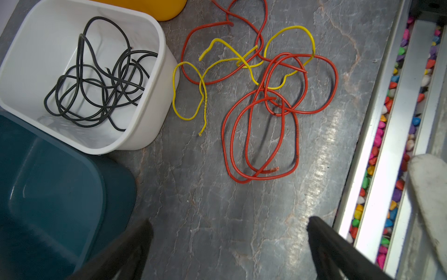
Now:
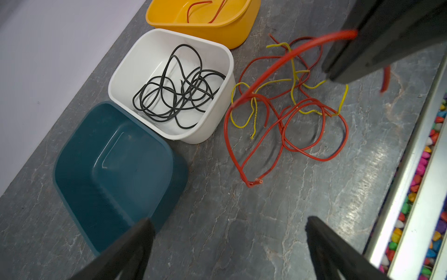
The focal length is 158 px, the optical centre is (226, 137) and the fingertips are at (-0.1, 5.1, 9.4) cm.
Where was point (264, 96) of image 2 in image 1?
[215, 78]
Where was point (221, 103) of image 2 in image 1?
[159, 94]
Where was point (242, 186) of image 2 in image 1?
[202, 189]
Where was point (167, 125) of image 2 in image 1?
[101, 130]
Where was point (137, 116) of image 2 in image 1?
[46, 129]
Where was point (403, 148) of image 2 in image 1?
[361, 121]
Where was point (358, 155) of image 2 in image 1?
[319, 135]
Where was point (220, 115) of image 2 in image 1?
[164, 109]
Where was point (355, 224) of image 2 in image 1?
[321, 209]
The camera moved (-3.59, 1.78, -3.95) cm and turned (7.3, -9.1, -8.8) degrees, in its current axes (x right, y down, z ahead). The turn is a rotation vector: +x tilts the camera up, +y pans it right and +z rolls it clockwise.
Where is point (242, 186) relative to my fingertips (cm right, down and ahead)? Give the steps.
Match in image 1: (202, 189)
Lens distortion: small
Corrected for the turn = (202, 189) rotated by (-7.3, 9.1, 8.8) degrees = (217, 209)
Shift in x = 217 − 242 = -25 px
Pixels from centre = 217 − 226 = -9 px
Depth = (focal length × move right − pixels from centre × move ahead) / shift = (158 × (-3.59) − (-9) × (-3.95)) / (-25) = (-567.22 − 35.55) / (-25) = -602.77 / (-25) = 24.1 cm
Right of the camera ≈ 2.5 cm
Down from the camera ≈ 6.9 cm
Offset = (right, down, depth) − fingertips = (2.5, 6.9, 24.1) − (-0.1, 5.1, 9.4) = (2.6, 1.8, 14.7) cm
Between the fingers? no
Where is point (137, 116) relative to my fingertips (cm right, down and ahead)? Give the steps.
Match in image 1: (46, 129)
Lens distortion: small
Corrected for the turn = (46, 129) rotated by (-7.3, 9.1, 8.8) degrees = (97, 127)
Shift in x = 97 − 137 = -40 px
Pixels from centre = 97 − 226 = -129 px
Depth = (focal length × move right − pixels from centre × move ahead) / shift = (158 × (-3.59) − (-129) × (-3.95)) / (-40) = (-567.22 − 509.55) / (-40) = -1076.77 / (-40) = 26.9 cm
Right of the camera ≈ -15.3 cm
Down from the camera ≈ -3.5 cm
Offset = (right, down, depth) − fingertips = (-15.3, -3.5, 26.9) − (-0.1, 5.1, 9.4) = (-15.2, -8.6, 17.5) cm
Between the fingers? no
